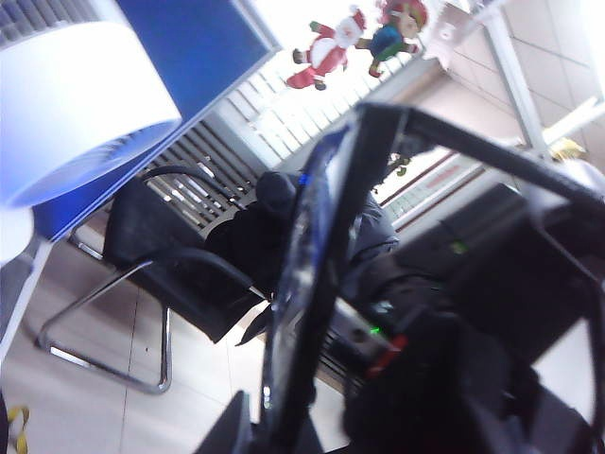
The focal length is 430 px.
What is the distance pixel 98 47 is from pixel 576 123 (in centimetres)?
257.3

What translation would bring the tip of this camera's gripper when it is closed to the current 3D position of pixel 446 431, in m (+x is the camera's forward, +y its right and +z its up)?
(0.047, 0.054, -0.029)

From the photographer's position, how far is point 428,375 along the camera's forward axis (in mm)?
153

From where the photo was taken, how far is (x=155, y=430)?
1.461 meters

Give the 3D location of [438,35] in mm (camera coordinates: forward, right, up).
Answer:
(1787, 529, 798)

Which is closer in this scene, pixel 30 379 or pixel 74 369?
pixel 30 379

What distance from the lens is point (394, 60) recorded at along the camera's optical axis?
1793 mm

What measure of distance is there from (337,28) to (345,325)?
5.579ft

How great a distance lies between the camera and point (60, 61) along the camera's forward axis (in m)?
0.333

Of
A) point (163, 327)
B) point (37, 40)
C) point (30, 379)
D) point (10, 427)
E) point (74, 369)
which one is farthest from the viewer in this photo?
point (163, 327)

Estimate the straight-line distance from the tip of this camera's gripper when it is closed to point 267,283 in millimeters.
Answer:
1467

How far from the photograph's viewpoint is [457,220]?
0.826ft

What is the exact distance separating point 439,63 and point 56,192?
1.756 meters

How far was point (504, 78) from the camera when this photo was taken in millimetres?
2048

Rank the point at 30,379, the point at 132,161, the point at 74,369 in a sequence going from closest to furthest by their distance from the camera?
the point at 132,161 < the point at 30,379 < the point at 74,369

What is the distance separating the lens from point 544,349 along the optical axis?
169 mm

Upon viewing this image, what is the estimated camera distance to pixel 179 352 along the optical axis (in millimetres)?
1829

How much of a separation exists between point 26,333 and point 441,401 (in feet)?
4.789

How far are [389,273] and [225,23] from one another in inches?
17.05

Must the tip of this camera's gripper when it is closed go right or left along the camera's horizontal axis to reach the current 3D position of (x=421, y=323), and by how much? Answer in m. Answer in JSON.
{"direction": "right", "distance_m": 0.049}

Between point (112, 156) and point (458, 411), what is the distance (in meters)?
0.393

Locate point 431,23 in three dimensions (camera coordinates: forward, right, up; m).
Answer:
(1.752, 0.491, 0.832)

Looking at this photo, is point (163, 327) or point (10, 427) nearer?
point (10, 427)

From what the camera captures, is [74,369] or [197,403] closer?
[74,369]

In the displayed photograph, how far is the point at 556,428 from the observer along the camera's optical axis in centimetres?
14.9

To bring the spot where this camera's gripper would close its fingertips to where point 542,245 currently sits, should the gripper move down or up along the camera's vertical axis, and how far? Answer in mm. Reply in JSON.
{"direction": "up", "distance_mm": 31}

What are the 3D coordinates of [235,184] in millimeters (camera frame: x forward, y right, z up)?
(1934, -337, 195)
